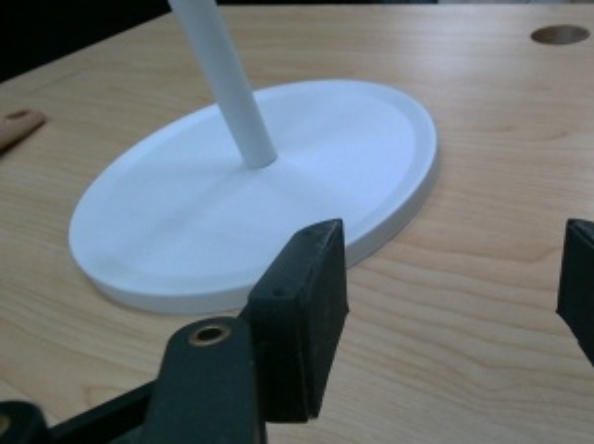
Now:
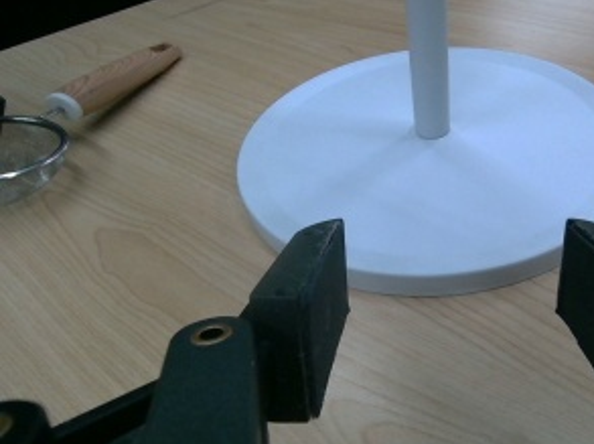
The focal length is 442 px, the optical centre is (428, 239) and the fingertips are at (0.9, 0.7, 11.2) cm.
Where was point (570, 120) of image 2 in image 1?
[384, 131]
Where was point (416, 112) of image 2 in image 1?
[239, 146]
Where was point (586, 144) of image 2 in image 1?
[395, 150]
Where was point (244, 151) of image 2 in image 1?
[79, 207]
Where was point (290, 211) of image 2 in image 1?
[120, 256]
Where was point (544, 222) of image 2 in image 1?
[353, 219]
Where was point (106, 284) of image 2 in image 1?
out of view
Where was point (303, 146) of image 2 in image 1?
[139, 195]
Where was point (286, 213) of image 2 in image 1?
[114, 258]
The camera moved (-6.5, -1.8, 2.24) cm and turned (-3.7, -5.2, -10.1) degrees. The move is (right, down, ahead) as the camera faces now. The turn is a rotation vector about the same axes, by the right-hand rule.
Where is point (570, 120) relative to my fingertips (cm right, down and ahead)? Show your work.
Match in image 1: (384, 131)
Lens distortion: small
With the camera's turn undone = (384, 131) rotated by (3.7, 5.2, 10.1) degrees = (446, 98)
Parallax in x = 446 - 570 = -124 px
Pixels from centre = 446 - 428 = 18 px
Depth = (focal length * move right - pixels from centre * move ahead) / parallax = (442 * (-6.5) - 18 * 2.24) / (-124) = (-2873 - 40.32) / (-124) = -2913.32 / (-124) = 23.5 cm
Right of the camera = (x - centre x) * depth / focal length = (570 - 428) * 23.5 / 442 = 7.5 cm
Down from the camera = (y - centre y) * depth / focal length = (120 - 239) * 23.5 / 442 = -6.3 cm
From the fingertips = (right, down, depth) - fingertips = (7.5, -6.3, 23.5) - (0.9, 0.7, 11.2) = (6.6, -7.0, 12.3) cm
Between the fingers? no
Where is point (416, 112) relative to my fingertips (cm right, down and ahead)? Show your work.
Match in image 1: (239, 146)
Lens distortion: small
With the camera's turn undone = (239, 146) rotated by (3.7, 5.2, 10.1) degrees = (303, 91)
Parallax in x = 303 - 416 = -113 px
Pixels from centre = 303 - 428 = -125 px
Depth = (focal length * move right - pixels from centre * move ahead) / parallax = (442 * (-6.5) - (-125) * 2.24) / (-113) = (-2873 - (-280)) / (-113) = -2593 / (-113) = 22.9 cm
Right of the camera = (x - centre x) * depth / focal length = (416 - 428) * 22.9 / 442 = -0.6 cm
Down from the camera = (y - centre y) * depth / focal length = (112 - 239) * 22.9 / 442 = -6.6 cm
From the fingertips = (right, down, depth) - fingertips = (-0.6, -6.6, 22.9) - (0.9, 0.7, 11.2) = (-1.5, -7.3, 11.7) cm
Between the fingers? no
